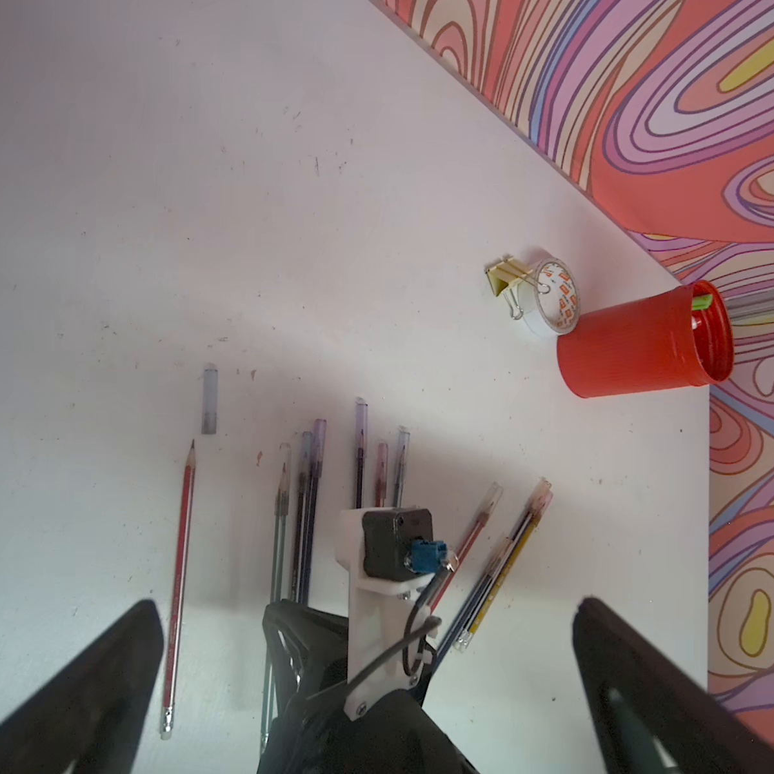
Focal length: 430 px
width (the red cup at column 633, row 347) = 0.097 metres
